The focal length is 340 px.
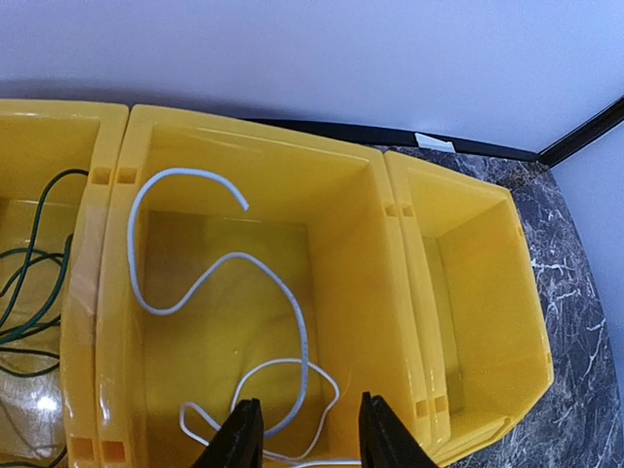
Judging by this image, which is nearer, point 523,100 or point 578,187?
point 523,100

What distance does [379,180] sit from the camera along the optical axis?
0.154 m

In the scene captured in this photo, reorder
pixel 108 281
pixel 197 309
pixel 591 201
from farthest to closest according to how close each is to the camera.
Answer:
pixel 591 201, pixel 197 309, pixel 108 281

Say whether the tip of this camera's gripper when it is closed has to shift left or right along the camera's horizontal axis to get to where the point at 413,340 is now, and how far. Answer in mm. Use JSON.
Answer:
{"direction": "right", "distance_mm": 43}

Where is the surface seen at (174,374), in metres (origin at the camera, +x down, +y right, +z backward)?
(0.071, -0.066, -0.151)

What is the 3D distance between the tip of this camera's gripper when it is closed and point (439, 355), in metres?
0.065

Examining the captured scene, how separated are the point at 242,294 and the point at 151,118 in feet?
0.349

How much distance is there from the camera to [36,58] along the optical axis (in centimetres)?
13.5

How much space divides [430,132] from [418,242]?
0.270 metres

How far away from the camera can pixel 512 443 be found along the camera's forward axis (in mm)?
225

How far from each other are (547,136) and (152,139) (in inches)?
24.42

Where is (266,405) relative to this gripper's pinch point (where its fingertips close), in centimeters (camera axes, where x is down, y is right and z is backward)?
(3.8, -2.2, -7.2)

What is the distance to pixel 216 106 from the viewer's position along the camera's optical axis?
238mm

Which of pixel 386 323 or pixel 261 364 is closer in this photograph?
pixel 386 323

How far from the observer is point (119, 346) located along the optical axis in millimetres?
84

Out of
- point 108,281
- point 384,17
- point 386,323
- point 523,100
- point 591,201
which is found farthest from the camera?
point 591,201

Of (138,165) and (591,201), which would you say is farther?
(591,201)

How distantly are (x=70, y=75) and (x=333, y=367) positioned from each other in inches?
9.36

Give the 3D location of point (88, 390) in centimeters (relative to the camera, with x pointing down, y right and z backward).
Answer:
(4.5, -6.2, -7.6)

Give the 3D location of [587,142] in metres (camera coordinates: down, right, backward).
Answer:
(-0.173, 0.532, -0.452)

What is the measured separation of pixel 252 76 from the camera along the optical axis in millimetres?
220

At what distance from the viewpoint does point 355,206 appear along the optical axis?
166mm

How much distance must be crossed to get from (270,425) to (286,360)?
3.8 centimetres

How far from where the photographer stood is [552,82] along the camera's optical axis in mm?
303

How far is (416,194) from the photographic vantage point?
7.49 inches

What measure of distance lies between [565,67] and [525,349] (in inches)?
13.12

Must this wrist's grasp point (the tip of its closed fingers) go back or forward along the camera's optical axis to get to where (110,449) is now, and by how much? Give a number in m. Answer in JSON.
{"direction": "back", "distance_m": 0.022}
